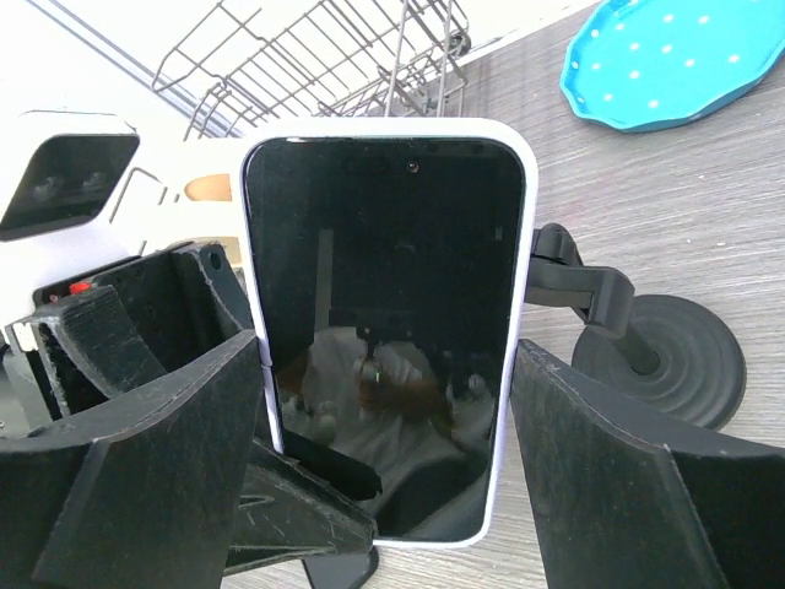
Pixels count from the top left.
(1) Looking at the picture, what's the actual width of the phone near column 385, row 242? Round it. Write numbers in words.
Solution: Seven centimetres
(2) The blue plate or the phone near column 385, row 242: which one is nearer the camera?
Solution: The phone
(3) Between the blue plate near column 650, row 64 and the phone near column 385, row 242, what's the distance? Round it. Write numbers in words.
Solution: Forty-five centimetres
